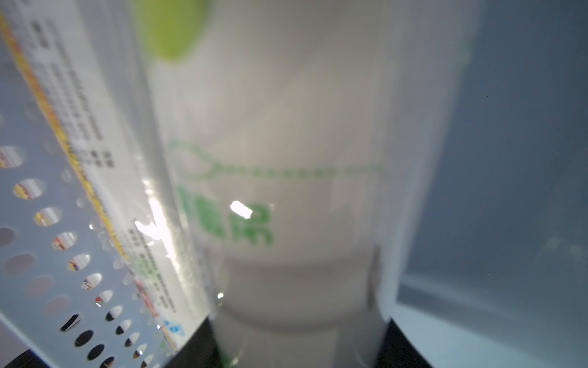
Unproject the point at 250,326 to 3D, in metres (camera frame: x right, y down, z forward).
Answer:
(-0.013, 0.040, 0.060)

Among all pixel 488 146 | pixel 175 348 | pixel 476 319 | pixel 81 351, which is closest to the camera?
pixel 488 146

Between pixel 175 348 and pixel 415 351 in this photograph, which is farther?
pixel 175 348

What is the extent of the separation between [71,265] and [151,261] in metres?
0.04

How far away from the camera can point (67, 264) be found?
94mm

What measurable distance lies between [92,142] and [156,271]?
0.06 metres

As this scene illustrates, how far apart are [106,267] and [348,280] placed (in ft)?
0.39

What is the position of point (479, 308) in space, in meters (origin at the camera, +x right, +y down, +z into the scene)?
(0.067, 0.043, 0.074)

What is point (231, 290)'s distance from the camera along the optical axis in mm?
63

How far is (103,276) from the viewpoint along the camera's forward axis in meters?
0.10

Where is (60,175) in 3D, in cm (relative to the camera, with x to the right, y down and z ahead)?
(-9.6, -0.2, 8.4)

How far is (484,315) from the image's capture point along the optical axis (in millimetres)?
75

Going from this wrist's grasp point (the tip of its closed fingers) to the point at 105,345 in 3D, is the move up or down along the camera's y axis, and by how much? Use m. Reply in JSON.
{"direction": "down", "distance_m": 0.031}

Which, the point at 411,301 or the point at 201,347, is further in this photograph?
the point at 411,301

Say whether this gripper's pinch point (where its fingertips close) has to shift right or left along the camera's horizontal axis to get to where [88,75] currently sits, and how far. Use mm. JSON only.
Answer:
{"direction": "left", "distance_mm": 61}

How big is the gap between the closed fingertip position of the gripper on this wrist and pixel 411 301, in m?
0.04

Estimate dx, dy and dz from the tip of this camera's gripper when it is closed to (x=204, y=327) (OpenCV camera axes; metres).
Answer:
(-0.034, -0.006, -0.027)

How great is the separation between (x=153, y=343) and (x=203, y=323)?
87 millimetres

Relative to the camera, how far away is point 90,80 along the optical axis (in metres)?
0.06

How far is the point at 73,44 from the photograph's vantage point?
0.174ft

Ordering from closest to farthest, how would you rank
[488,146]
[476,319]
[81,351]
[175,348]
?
[488,146] → [476,319] → [81,351] → [175,348]

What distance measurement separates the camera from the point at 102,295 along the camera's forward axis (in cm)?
10.5

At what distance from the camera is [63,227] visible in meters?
0.09

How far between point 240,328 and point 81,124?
7.4 centimetres

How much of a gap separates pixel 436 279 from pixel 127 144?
11.6 centimetres

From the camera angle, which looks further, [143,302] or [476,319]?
[143,302]

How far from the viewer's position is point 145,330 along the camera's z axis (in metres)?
0.12
